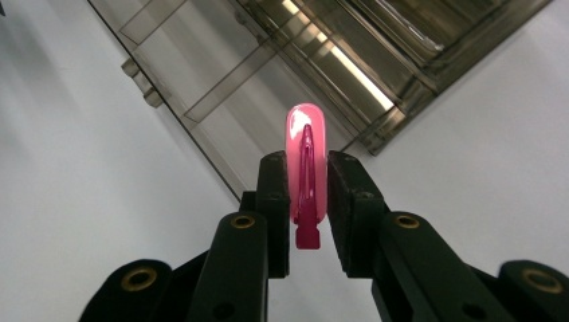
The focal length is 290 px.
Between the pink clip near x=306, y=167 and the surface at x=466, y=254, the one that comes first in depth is the pink clip near x=306, y=167.
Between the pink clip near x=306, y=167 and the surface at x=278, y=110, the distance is 11.4 cm.
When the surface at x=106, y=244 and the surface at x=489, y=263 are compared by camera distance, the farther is the surface at x=106, y=244.
